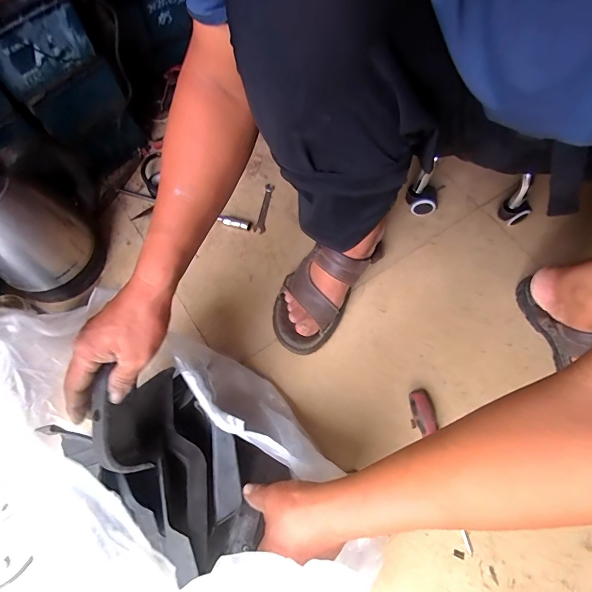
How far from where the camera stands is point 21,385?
15.50 inches

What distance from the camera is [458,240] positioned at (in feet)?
2.37

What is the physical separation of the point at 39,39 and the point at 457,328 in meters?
0.83

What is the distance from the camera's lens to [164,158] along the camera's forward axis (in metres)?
0.39

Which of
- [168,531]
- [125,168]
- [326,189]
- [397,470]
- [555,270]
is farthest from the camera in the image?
[125,168]

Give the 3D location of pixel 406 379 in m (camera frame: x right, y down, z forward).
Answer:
(0.185, 0.140, 0.615)

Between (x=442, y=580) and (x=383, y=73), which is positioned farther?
(x=442, y=580)

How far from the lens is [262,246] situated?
2.336ft

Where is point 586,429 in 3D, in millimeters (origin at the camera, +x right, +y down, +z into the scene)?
(165, 76, 208)

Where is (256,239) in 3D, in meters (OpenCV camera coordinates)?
(-0.078, -0.112, 0.717)

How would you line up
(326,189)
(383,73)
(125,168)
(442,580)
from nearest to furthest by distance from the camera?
(383,73) → (326,189) → (442,580) → (125,168)

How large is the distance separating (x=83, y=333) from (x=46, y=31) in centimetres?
52.0

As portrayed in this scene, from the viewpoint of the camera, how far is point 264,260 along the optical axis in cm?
70.1

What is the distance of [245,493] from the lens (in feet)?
1.42

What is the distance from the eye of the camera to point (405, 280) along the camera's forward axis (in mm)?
686

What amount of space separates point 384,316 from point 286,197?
317 millimetres

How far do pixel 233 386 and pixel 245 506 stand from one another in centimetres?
16.7

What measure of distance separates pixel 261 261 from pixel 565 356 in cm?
54.7

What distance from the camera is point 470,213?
743 millimetres

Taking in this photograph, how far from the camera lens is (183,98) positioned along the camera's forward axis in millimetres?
369

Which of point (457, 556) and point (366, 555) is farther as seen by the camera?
point (457, 556)

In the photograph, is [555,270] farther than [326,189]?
Yes

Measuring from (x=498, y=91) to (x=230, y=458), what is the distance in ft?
1.50
